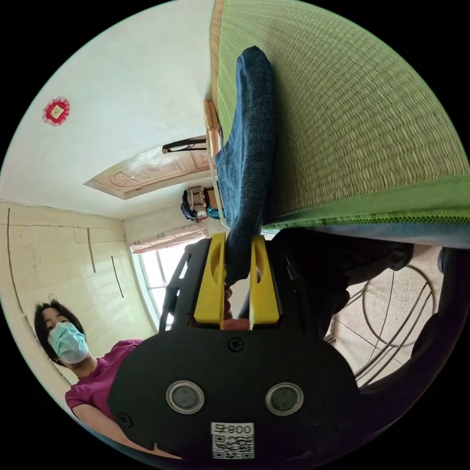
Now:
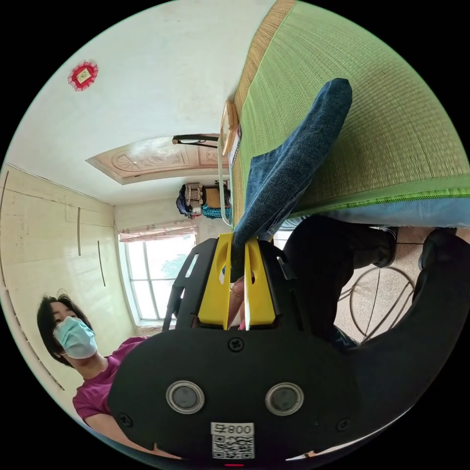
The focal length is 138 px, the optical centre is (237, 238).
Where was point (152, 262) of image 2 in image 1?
[166, 269]
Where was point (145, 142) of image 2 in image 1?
[136, 157]
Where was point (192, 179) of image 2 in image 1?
[192, 183]
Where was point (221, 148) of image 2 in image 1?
[209, 149]
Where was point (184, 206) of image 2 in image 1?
[189, 212]
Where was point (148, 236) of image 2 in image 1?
[159, 245]
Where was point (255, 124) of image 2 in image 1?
[225, 118]
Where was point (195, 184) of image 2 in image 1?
[196, 188]
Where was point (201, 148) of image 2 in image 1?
[193, 152]
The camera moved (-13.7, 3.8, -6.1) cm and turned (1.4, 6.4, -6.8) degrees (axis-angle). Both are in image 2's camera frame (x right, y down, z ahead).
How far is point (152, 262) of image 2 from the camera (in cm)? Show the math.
Match in image 1: (166, 269)
Lens distortion: too large to triangulate
Depth ≈ 344.5 cm
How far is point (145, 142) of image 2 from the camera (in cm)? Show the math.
Match in image 1: (136, 157)
Lens distortion: too large to triangulate
Depth ≈ 121.4 cm
